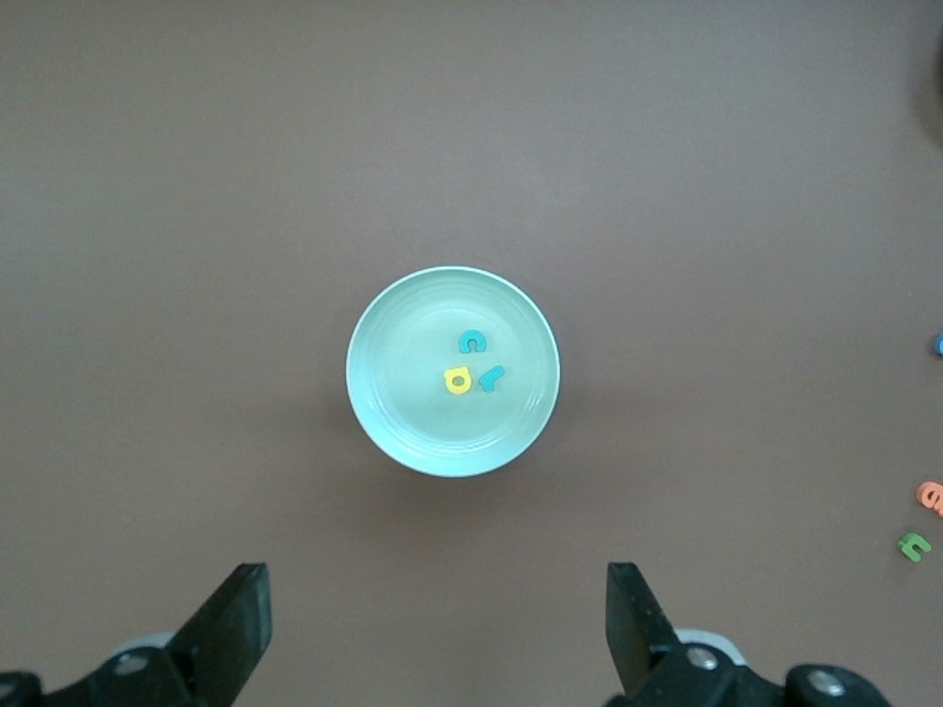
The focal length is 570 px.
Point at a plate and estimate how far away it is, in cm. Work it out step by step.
Position in the image: (453, 360)
Edge pixels: (346, 371), (559, 371)
Size in the image = 559 - 346 = 213 px
Physical size ≈ 19.7 cm
Depth = focal length × physical size / size in the image = 570 × 19.7 / 213 = 52.7 cm
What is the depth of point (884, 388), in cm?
55.6
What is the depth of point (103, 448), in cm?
56.6
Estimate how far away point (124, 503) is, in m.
0.574
